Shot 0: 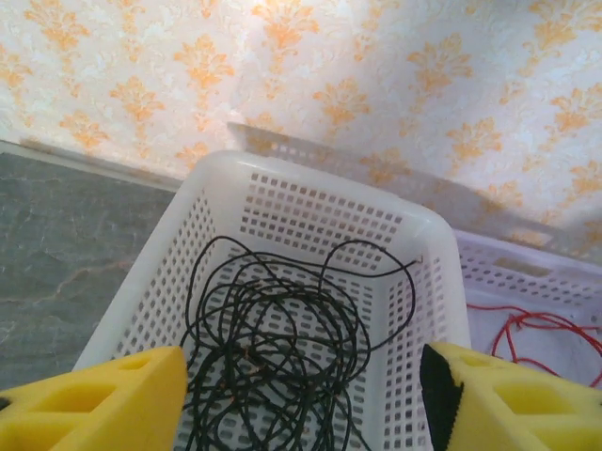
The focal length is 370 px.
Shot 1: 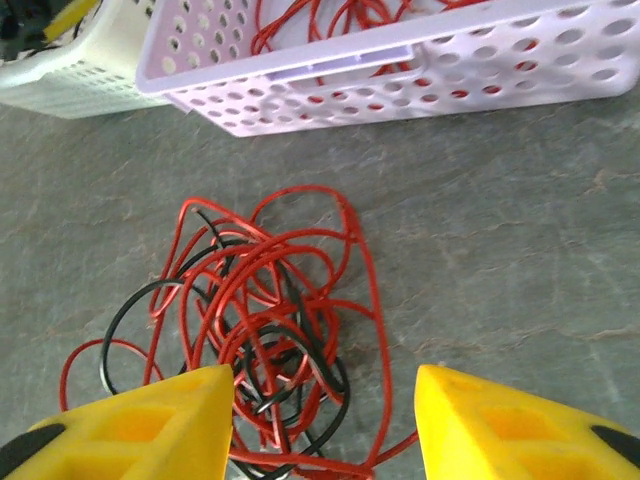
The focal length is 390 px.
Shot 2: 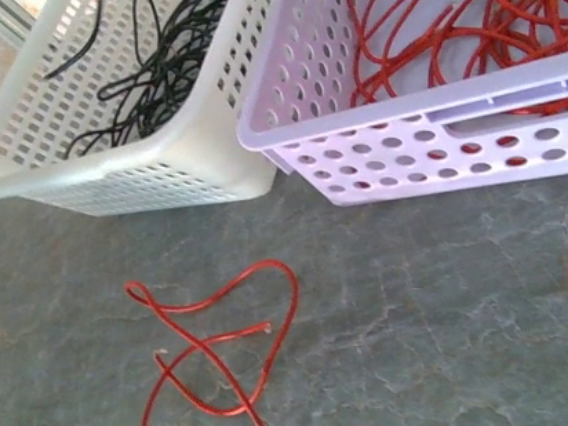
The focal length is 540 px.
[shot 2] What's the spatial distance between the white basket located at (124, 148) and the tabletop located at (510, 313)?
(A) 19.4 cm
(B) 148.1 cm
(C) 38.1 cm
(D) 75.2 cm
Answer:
A
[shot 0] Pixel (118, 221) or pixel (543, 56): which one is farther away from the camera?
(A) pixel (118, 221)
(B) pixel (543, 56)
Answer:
A
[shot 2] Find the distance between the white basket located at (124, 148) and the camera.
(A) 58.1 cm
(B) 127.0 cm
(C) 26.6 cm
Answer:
C
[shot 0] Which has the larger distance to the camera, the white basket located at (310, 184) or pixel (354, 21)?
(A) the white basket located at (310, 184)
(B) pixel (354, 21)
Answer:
A
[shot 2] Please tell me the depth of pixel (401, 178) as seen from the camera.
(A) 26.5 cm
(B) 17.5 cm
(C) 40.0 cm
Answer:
A
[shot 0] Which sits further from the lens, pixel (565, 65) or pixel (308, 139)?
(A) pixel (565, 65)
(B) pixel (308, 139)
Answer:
B
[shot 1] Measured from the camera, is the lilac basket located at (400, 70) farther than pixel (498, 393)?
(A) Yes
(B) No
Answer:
A
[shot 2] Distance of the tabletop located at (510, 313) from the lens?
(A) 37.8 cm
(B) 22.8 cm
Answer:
B
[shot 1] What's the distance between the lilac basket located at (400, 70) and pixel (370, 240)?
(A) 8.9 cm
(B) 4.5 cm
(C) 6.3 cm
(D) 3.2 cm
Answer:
A
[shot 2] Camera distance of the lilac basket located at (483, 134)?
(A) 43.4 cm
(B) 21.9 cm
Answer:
B
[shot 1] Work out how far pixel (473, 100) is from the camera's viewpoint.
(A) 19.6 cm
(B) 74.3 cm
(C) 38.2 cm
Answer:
A
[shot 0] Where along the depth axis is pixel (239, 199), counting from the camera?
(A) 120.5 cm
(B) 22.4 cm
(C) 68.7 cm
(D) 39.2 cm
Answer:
D
